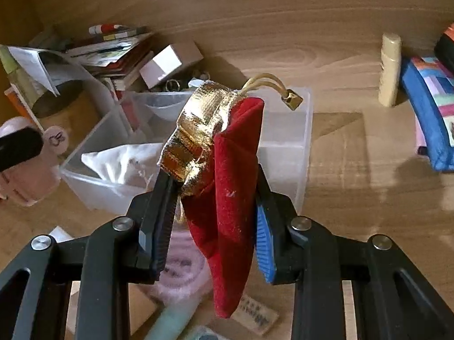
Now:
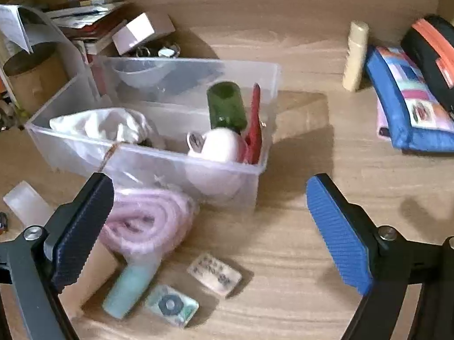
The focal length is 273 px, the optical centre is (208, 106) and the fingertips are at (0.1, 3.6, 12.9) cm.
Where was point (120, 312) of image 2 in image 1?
out of view
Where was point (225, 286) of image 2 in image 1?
[261, 325]
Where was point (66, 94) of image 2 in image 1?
[99, 131]
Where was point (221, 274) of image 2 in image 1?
[257, 313]
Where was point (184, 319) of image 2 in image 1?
out of view
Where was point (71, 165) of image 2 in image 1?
[107, 203]
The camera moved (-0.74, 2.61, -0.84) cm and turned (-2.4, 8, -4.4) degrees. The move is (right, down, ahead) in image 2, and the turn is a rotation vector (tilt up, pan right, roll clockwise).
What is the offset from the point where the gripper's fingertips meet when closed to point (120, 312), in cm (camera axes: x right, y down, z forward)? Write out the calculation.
Same point in image 1: out of view, so can't triangulate
Estimated depth ≈ 15.7 cm
Right of the camera ≈ -6.8 cm
Down from the camera ≈ 15.9 cm
From the fingertips = (right, down, depth) - fingertips = (-6.8, 15.9, 15.7) - (0.1, 3.6, 12.9) = (-6.9, 12.3, 2.8) cm
Between the fingers? no
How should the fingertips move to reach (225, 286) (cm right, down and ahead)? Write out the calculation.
Same point in image 1: (261, 325)
Lens distortion: too large to triangulate
Estimated depth ≈ 17.4 cm
Right of the camera ≈ 1.3 cm
Down from the camera ≈ 13.6 cm
From the fingertips = (right, down, depth) - fingertips = (1.3, 13.6, 17.4) - (0.1, 3.6, 12.9) = (1.2, 10.0, 4.5) cm
Between the fingers? no
